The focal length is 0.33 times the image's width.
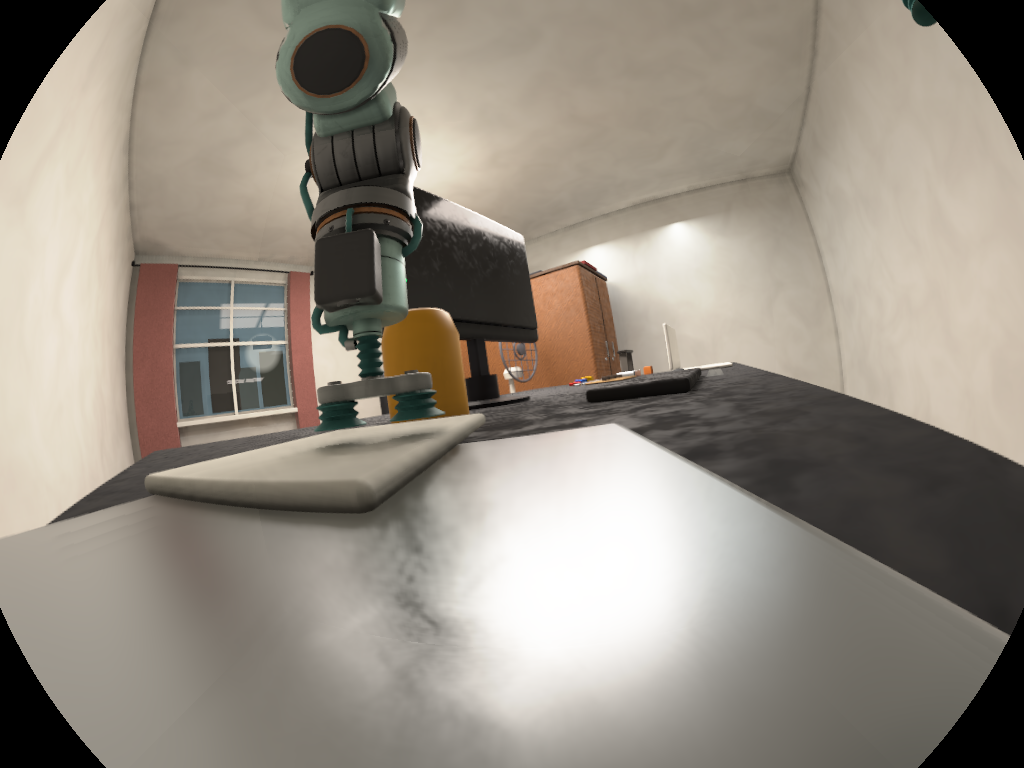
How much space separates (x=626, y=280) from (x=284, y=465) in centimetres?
383.9

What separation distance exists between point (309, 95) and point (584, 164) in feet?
10.161

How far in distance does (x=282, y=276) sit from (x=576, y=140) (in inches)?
138.46

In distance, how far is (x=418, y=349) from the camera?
39.9cm

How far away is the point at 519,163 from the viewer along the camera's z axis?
2444 mm

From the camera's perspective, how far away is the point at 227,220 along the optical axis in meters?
2.047

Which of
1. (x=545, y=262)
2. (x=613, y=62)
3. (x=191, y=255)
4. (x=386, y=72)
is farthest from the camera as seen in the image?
(x=545, y=262)

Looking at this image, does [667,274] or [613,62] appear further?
[667,274]

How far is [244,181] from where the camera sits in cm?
169.3

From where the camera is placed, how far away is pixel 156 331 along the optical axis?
188.9 cm

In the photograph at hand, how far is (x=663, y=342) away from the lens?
3331 mm

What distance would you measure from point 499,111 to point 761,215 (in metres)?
2.800

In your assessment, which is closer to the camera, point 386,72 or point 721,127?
point 386,72

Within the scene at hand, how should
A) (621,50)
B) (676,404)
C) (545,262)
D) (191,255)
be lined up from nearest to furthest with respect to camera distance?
(676,404) < (621,50) < (191,255) < (545,262)

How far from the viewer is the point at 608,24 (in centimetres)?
101.4

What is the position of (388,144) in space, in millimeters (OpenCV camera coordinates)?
(-76, -148, 161)

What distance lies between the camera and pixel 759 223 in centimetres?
256.0

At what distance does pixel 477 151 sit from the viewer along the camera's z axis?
2206mm

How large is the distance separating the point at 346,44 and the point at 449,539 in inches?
8.60

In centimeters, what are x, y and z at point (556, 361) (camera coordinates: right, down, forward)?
(40.3, -20.4, 303.1)

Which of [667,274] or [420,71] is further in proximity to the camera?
[667,274]

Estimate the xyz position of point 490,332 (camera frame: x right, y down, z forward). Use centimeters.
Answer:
(-6.7, -16.0, 103.4)

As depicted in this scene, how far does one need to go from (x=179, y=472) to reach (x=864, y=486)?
0.939 ft
